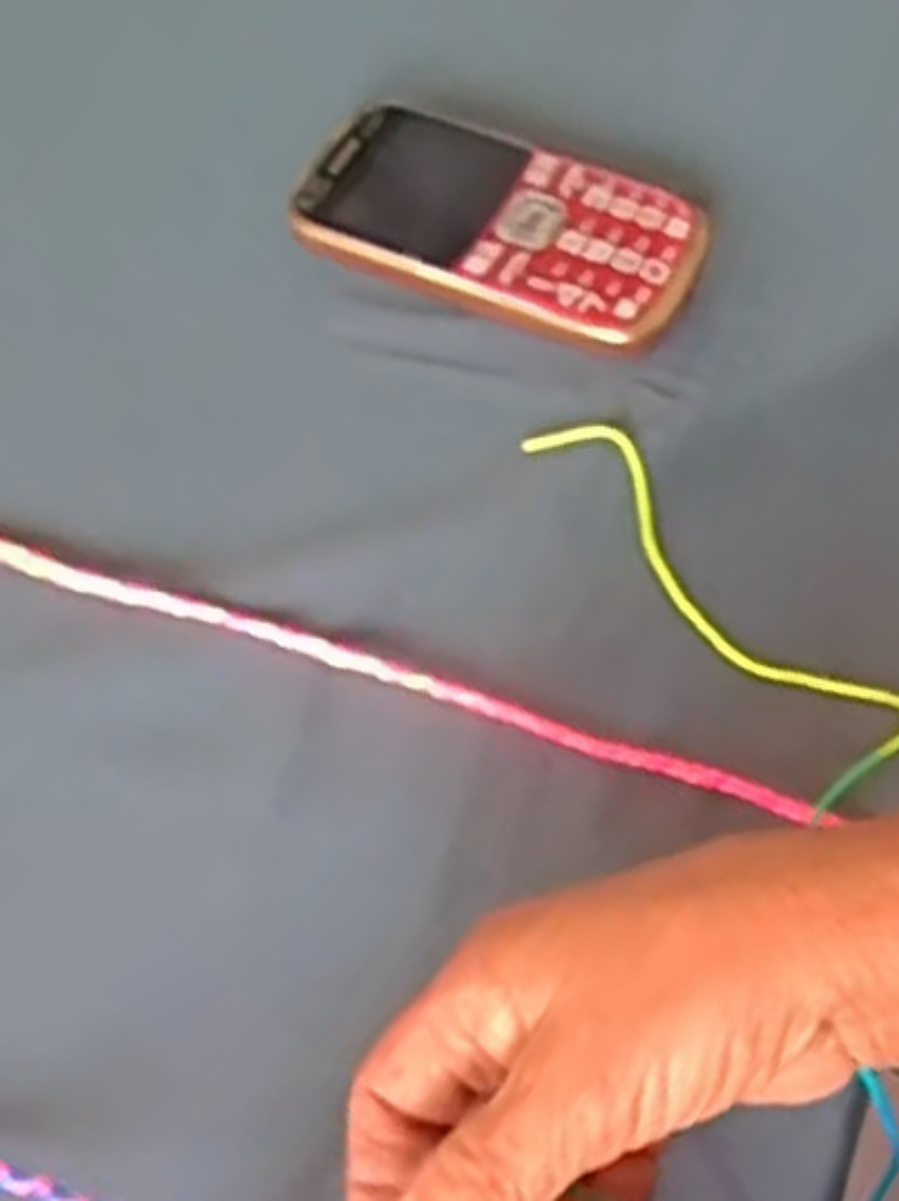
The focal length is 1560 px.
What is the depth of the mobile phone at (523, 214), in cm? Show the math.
Opposite edges: (305, 173), (690, 294)
Real size across the line of sight ≈ 12.9 cm
Size in the image = √((690 − 305)² + (294 − 173)²) = 404 px
Distance from the camera = focal length × real size / size in the image = 1560 × 12.9 / 404 = 49.8 cm
